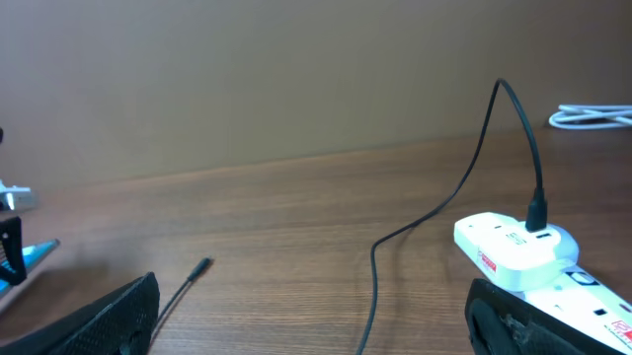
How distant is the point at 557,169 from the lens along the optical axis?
433 mm

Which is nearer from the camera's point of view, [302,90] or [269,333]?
[269,333]

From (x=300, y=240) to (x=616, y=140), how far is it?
0.485 meters

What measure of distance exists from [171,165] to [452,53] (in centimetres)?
58.5

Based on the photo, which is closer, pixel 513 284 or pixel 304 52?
pixel 513 284

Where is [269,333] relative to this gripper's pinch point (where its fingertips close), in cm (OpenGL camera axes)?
(-4.0, -11.0, -19.9)

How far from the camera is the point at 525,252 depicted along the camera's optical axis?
0.249 metres

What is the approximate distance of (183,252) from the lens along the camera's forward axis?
43.0cm

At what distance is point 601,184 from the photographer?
0.386m

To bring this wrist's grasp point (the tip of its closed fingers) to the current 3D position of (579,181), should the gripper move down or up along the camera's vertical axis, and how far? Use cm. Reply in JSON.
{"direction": "up", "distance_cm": 2.8}

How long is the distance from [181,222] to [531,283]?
0.457m

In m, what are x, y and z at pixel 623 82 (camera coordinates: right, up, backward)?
(0.488, 0.148, -0.499)

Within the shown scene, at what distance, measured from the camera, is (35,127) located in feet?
2.242

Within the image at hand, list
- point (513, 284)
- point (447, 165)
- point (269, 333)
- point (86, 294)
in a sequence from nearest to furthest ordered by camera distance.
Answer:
point (513, 284), point (269, 333), point (86, 294), point (447, 165)

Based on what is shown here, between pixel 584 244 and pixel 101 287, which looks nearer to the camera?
pixel 584 244

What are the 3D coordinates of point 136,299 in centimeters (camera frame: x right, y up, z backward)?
(-4.6, -3.2, -8.4)

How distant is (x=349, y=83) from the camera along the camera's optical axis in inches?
22.00

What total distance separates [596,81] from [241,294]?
0.618 meters

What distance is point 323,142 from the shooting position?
0.619m

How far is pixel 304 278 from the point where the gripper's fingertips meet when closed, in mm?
263

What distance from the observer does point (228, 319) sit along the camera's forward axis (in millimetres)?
317

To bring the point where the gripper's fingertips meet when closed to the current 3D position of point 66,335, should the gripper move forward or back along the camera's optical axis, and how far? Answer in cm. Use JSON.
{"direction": "back", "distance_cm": 3.4}

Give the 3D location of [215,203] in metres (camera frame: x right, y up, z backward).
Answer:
(-0.163, -0.046, -0.538)

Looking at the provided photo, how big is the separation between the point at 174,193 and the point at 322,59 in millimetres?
367

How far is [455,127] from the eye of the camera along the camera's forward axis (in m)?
0.571

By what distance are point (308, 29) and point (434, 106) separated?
0.253 metres

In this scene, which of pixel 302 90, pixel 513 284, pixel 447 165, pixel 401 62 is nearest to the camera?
pixel 513 284
